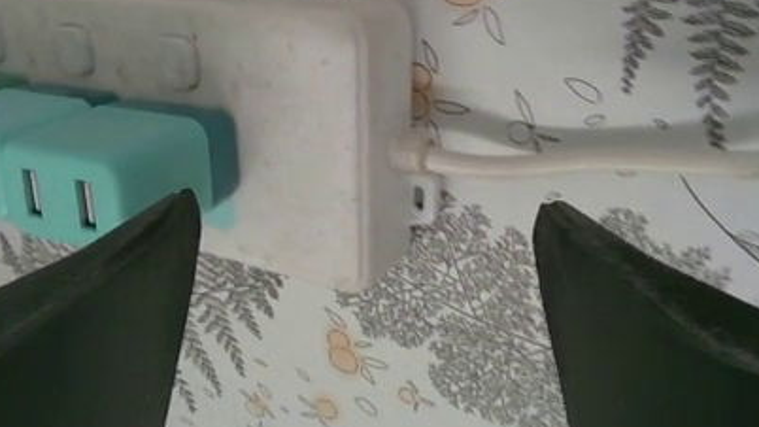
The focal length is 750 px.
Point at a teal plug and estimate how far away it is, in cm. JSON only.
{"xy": [82, 170], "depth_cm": 17.1}
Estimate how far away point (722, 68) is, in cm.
17.1
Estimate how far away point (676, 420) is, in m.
0.081
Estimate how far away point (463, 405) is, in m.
0.233
